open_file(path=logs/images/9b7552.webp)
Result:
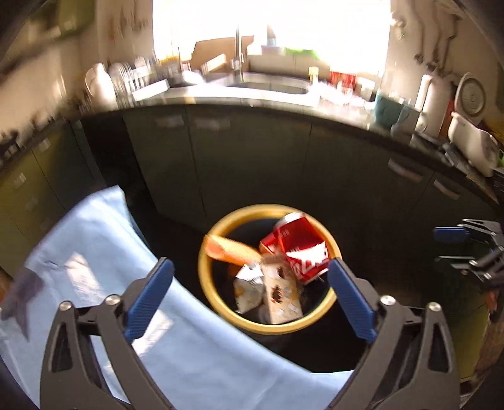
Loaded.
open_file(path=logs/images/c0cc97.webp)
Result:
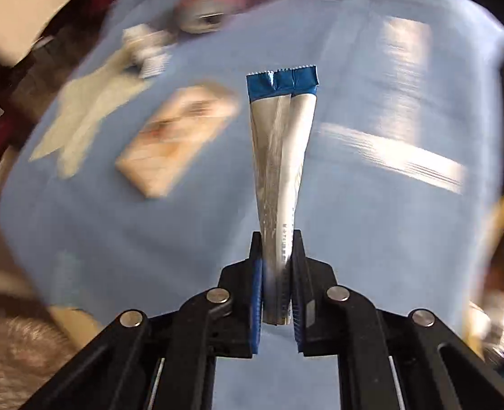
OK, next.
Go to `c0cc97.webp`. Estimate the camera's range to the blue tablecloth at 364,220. 7.3 inches
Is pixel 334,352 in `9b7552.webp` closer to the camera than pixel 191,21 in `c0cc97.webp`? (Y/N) N
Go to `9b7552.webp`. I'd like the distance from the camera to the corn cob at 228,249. 11.2 inches
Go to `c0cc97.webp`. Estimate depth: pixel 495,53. 8.3 inches
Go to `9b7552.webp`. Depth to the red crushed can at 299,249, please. 12.0 inches
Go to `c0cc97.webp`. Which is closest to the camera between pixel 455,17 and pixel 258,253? Pixel 258,253
